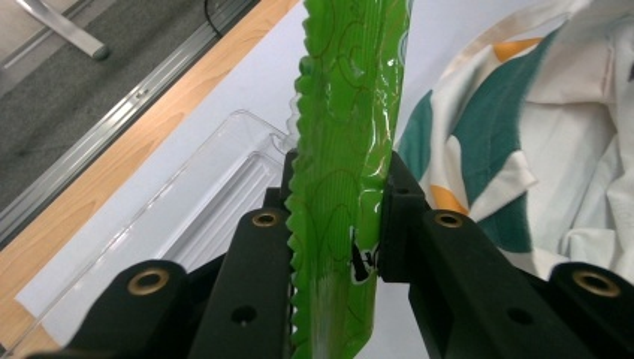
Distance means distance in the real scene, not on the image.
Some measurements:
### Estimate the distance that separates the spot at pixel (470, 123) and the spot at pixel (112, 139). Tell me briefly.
Approximately 47.3 inches.

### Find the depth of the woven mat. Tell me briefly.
No woven mat in view, so I can't say.

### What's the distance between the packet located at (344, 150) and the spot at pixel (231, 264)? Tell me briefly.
The distance is about 1.4 inches.

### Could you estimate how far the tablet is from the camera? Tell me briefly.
I don't see a tablet.

